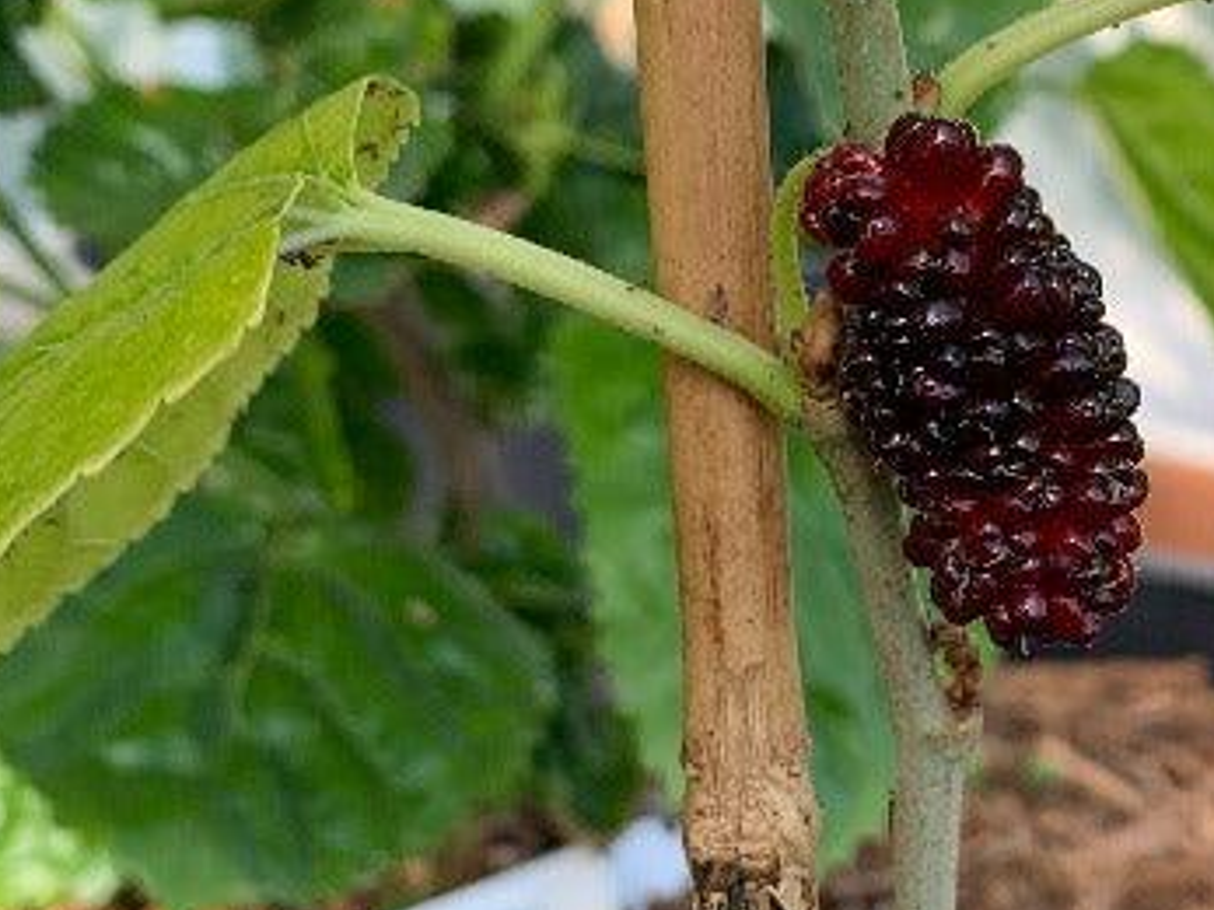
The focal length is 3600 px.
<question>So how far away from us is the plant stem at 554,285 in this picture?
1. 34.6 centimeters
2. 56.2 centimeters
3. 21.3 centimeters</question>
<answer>3</answer>
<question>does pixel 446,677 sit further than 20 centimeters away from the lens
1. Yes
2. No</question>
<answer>1</answer>
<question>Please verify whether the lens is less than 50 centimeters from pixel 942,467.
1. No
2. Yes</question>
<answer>2</answer>
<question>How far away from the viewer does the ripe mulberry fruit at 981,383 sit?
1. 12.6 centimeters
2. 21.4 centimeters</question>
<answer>2</answer>
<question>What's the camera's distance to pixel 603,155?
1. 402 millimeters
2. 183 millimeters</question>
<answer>1</answer>
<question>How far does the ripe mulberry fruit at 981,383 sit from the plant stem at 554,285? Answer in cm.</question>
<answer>2.6 centimeters.</answer>
